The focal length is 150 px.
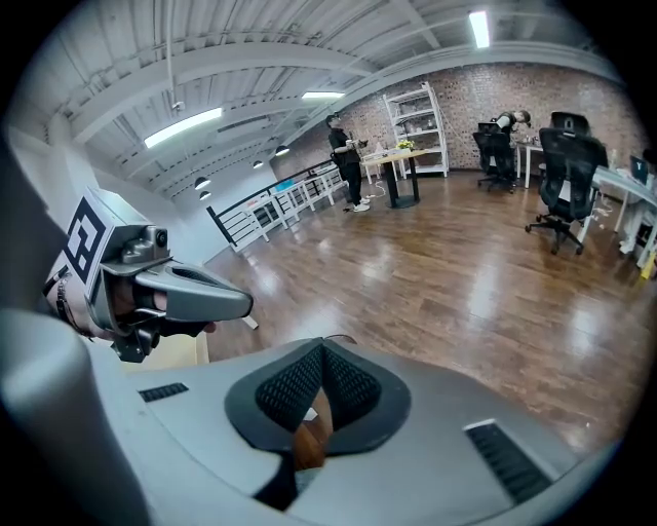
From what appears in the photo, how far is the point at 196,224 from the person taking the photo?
4806mm

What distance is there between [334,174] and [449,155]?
328.4cm

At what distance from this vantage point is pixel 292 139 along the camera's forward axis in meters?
5.096

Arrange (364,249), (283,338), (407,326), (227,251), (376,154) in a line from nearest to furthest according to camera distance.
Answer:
(407,326), (283,338), (364,249), (376,154), (227,251)

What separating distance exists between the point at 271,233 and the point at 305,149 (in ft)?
13.687

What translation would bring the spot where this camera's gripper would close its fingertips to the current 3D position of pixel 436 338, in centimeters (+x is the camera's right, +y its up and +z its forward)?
(63.3, -37.7, 59.7)

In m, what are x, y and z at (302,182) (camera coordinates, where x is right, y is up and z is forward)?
(-0.496, 1.739, 3.141)

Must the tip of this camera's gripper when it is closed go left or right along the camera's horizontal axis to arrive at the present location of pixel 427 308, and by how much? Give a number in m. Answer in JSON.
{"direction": "right", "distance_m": 0.665}

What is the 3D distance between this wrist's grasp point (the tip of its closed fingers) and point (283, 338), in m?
1.176

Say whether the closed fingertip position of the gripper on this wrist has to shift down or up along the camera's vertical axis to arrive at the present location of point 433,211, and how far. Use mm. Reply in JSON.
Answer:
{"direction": "up", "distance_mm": 708}

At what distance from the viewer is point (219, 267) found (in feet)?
10.227

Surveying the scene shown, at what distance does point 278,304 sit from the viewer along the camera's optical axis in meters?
1.442

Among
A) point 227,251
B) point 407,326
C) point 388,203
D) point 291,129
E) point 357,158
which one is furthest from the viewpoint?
point 291,129

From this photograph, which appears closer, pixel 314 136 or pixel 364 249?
pixel 364 249

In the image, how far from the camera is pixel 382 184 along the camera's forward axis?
339.4 cm

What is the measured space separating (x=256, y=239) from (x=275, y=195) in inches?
47.41

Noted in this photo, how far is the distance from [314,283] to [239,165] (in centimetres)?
642.8

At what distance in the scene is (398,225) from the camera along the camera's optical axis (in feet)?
5.707

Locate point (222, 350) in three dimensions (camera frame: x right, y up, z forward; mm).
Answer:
(-972, -843, 1185)

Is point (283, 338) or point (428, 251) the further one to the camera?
point (428, 251)

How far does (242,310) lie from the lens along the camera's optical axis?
135 millimetres

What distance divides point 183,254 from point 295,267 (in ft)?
14.332

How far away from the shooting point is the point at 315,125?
4282 millimetres

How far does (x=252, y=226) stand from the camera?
361.0cm

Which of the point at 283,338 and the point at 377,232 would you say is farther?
the point at 377,232

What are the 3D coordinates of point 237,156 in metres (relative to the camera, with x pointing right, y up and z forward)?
(-3.363, 4.054, 4.807)

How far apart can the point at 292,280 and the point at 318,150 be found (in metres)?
5.311
